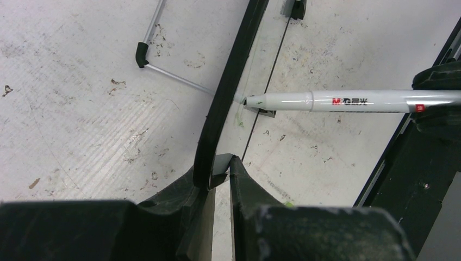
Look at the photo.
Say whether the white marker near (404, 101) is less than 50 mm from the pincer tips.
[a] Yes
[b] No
[b] No
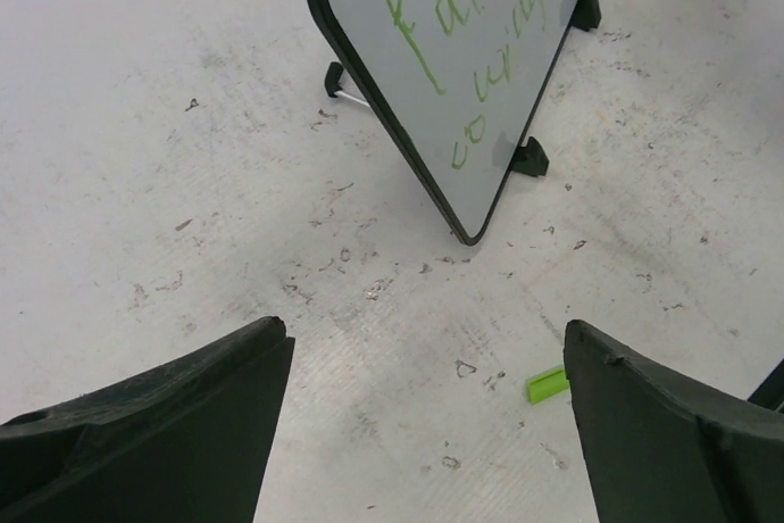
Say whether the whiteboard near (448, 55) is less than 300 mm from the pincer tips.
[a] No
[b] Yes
[b] Yes
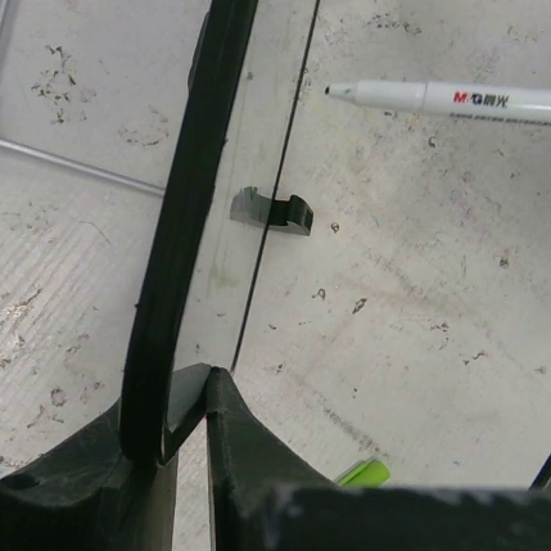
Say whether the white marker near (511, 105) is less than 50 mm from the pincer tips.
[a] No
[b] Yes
[a] No
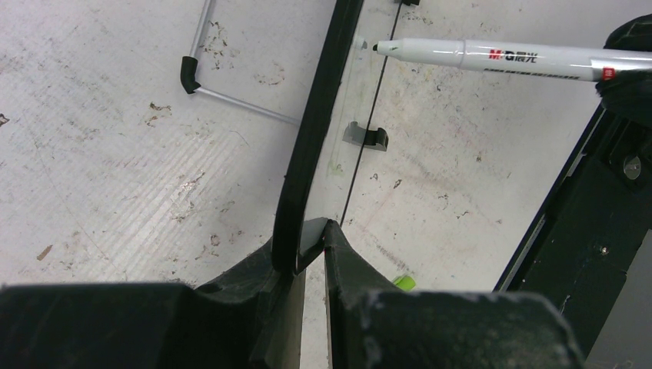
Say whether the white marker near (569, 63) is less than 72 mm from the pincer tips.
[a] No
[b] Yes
[a] No
